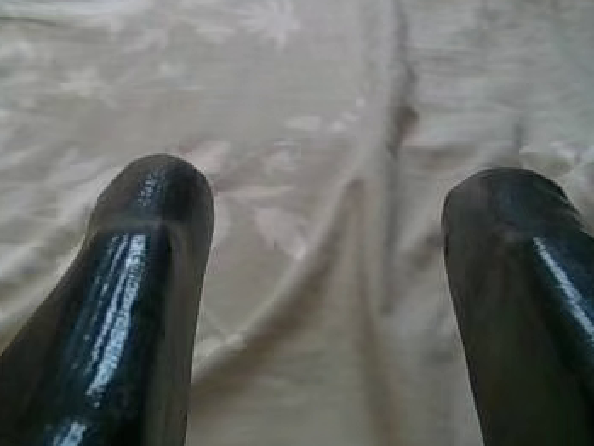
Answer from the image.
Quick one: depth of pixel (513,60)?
55.1cm

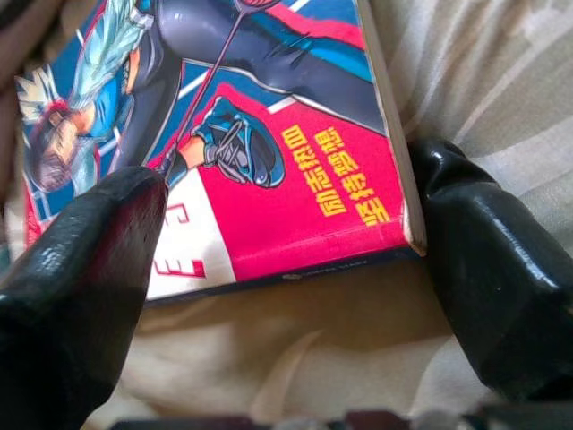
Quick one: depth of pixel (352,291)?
10.0cm

